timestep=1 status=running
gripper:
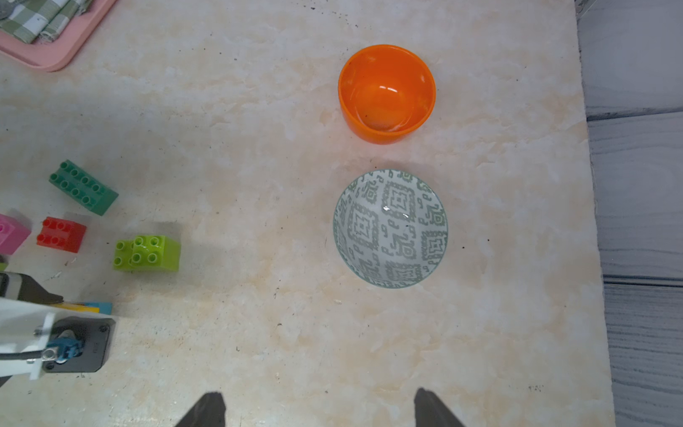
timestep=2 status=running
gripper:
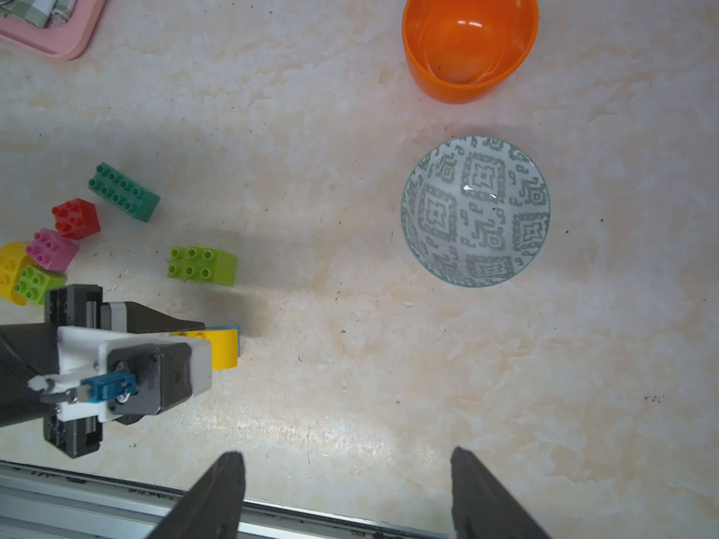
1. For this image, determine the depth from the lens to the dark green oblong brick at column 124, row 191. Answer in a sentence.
From the viewpoint of this photo, the dark green oblong brick at column 124, row 191 is 12.3 inches away.
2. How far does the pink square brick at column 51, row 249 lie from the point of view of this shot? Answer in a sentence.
From the viewpoint of this photo, the pink square brick at column 51, row 249 is 12.2 inches away.
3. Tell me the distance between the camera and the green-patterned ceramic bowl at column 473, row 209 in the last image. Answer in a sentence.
The range from the camera to the green-patterned ceramic bowl at column 473, row 209 in the last image is 11.2 inches.
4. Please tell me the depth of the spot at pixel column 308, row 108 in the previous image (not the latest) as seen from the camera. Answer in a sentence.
Relative to the camera, the spot at pixel column 308, row 108 in the previous image (not the latest) sits at a depth of 15.1 inches.
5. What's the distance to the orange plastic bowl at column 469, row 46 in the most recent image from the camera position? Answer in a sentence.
The image puts the orange plastic bowl at column 469, row 46 in the most recent image at a depth of 11.7 inches.
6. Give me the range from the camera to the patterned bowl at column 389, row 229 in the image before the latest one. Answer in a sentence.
From the lens, the patterned bowl at column 389, row 229 in the image before the latest one is about 13.0 inches away.
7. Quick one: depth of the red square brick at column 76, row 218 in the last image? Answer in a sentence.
Relative to the camera, the red square brick at column 76, row 218 in the last image sits at a depth of 12.2 inches.
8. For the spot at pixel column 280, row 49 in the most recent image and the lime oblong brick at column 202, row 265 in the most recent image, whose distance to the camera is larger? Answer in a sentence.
Looking at the spot at pixel column 280, row 49 in the most recent image and the lime oblong brick at column 202, row 265 in the most recent image, the one further back is the spot at pixel column 280, row 49 in the most recent image.
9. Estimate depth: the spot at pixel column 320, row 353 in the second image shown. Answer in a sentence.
As far as I can tell, the spot at pixel column 320, row 353 in the second image shown is 11.7 inches from the camera.
